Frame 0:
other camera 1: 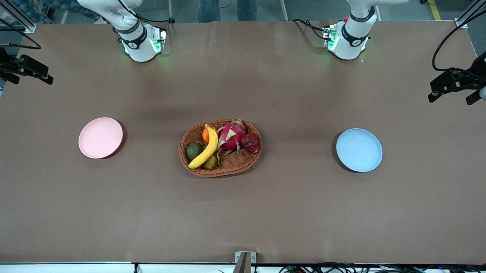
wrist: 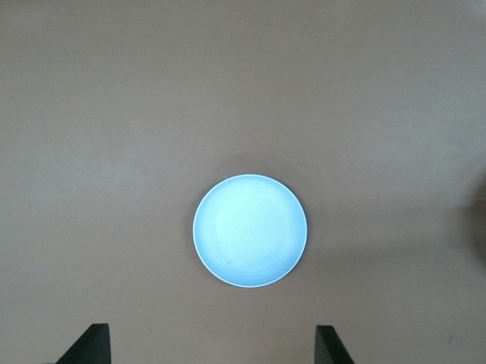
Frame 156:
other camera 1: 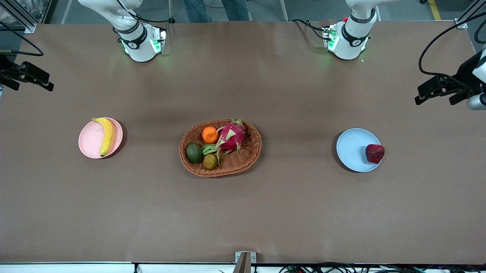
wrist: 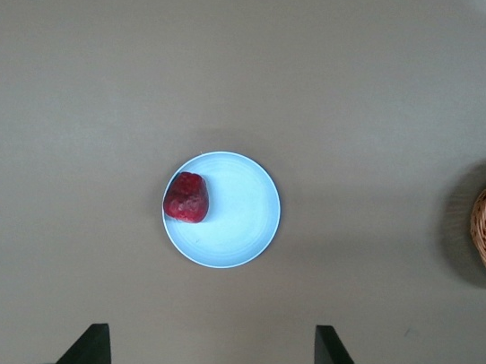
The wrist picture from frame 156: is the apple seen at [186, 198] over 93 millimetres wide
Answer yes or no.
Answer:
no
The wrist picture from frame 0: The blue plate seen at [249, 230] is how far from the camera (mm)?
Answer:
Its depth is about 626 millimetres.
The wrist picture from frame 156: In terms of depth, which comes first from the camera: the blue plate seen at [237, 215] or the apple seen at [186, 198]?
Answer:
The apple.
